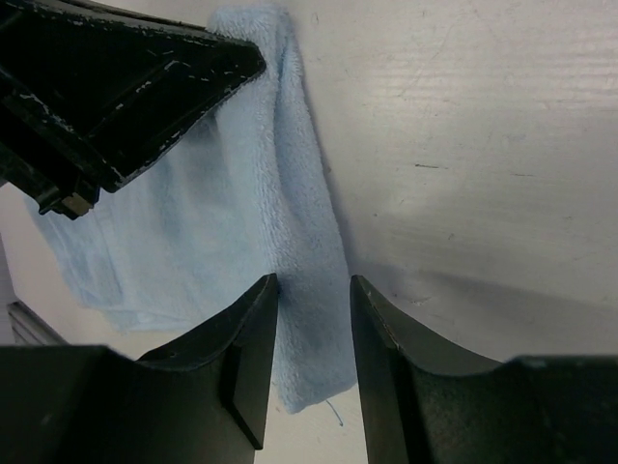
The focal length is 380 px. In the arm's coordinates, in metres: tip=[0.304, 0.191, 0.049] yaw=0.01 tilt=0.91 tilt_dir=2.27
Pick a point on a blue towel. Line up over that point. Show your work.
Blue towel: pixel (252, 168)
Spot straight below the gripper: (363, 263)
Offset right in the picture ~ -0.037 m
Offset up in the picture ~ 0.043 m
Picture right, in the arm's axes = (cos(yaw), sin(yaw)) = (cos(0.01), sin(0.01)) = (1.000, 0.010)
Picture up, in the arm's axes = (-sin(yaw), cos(yaw)) = (-0.010, 1.000)
Move = offset right * picture right + offset up * picture up = -0.037 * (1.000, 0.010) + 0.043 * (-0.010, 1.000) = (-0.037, 0.043) m
New position = tip + move = (0.304, 0.191) + (-0.037, 0.043) = (0.267, 0.234) m
Length of the move = sqrt((-0.037)**2 + 0.043**2) = 0.057 m
Lined up before moving (within 0.02 m)? 0.057 >= 0.02, so no
